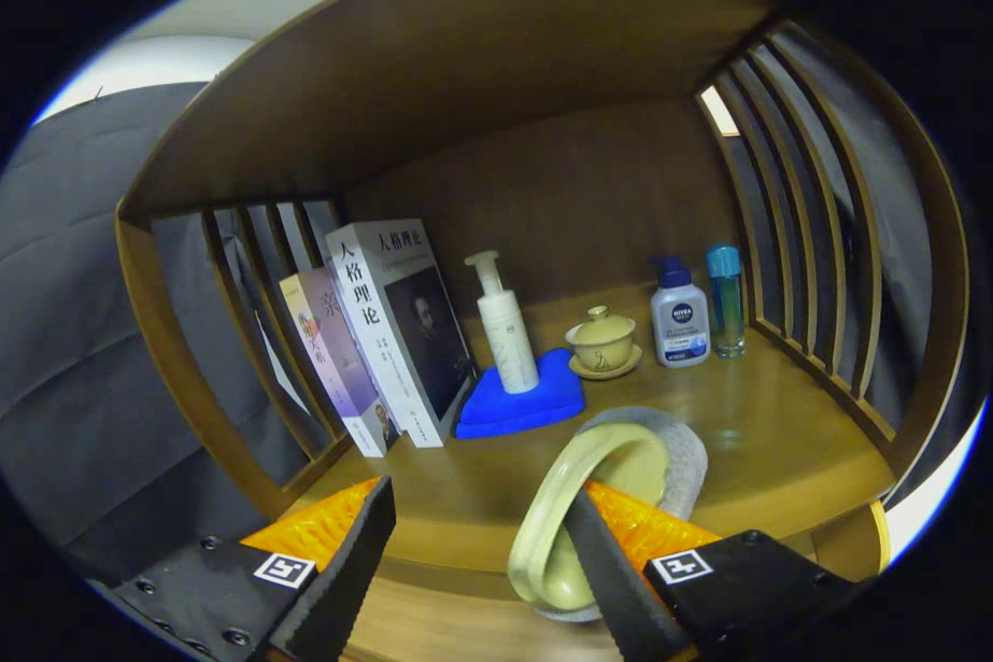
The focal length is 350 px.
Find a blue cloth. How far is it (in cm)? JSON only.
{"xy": [496, 412], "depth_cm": 35.1}
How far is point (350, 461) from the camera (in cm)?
36.5
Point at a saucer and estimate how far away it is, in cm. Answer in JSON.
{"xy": [634, 356], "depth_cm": 38.5}
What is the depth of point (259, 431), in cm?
74.7
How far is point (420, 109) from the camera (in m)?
0.260
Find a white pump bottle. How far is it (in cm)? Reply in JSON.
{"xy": [500, 313], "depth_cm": 37.2}
